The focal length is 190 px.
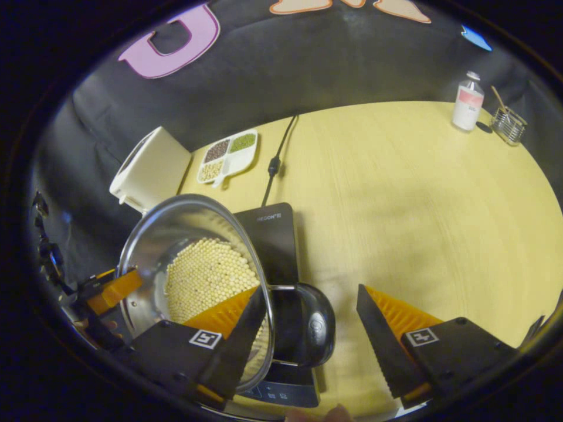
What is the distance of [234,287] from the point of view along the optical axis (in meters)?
0.215

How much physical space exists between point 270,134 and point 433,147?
35.5cm

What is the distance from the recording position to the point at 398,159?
262mm

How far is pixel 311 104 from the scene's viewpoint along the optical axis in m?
0.410

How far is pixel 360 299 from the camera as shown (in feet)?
0.414

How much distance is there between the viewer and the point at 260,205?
12.44 inches

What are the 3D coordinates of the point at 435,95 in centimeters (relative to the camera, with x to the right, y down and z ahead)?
(40.8, -38.3, 29.3)

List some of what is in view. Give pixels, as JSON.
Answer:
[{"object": "black cable", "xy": [273, 168]}, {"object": "small bottle", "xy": [467, 101]}, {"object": "small wire holder", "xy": [508, 124]}]

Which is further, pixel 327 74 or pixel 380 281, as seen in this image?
pixel 327 74

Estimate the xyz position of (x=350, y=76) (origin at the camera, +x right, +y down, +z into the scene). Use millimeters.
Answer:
(146, -371, 317)

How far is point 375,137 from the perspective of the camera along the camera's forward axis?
0.304 metres

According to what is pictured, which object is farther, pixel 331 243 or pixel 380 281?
pixel 331 243

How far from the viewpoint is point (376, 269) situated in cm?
20.0

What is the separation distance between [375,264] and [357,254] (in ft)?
0.090

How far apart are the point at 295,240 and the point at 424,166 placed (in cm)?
25.3

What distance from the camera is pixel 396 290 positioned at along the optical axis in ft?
0.582

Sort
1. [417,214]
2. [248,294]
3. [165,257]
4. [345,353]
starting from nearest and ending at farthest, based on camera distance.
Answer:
[248,294]
[345,353]
[417,214]
[165,257]

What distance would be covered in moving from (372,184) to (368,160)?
0.187 feet
